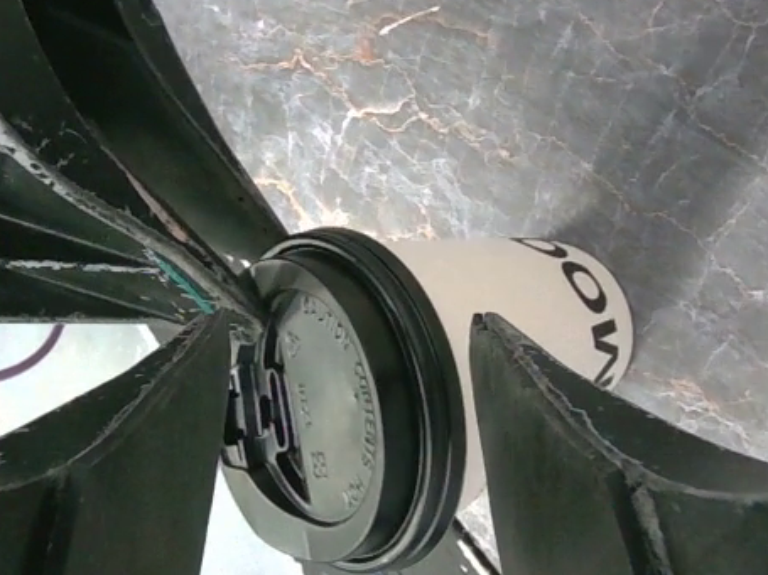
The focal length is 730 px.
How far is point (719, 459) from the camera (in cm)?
7.6
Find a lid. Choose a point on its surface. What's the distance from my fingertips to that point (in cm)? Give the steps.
Where the fingertips would meet: at (348, 329), depth ≈ 15.0 cm
Lid: at (341, 467), depth ≈ 17.3 cm
Forward = object depth − fingertip depth = 17.3 − 15.0 = 2.3 cm
Right of the fingertips ≈ -0.2 cm
Down from the fingertips ≈ 3.6 cm
Distance = √(forward² + right² + down²) = √(2.3² + (-0.2)² + 3.6²) = 4.3 cm
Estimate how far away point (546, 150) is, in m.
0.262
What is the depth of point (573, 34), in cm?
24.8
